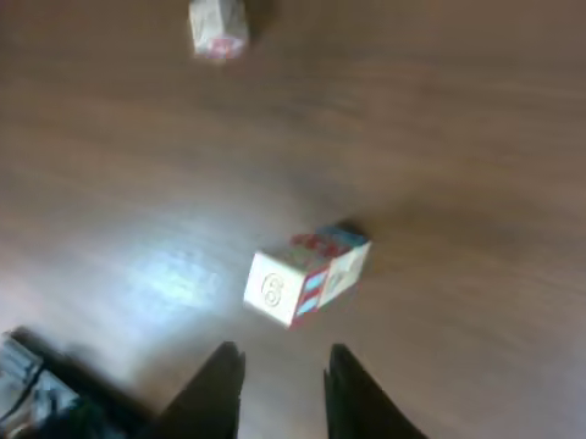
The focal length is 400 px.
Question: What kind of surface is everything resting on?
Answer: A brown, wood-like surface

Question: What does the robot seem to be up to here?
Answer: Reaching for a small block

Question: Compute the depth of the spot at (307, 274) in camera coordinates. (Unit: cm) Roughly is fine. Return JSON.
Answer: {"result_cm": 19}

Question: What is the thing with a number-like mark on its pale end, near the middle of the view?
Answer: A small toy block

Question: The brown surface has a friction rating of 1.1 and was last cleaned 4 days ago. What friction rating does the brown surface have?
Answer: 1.1

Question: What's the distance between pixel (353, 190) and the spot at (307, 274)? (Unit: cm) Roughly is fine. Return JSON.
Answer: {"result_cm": 9}

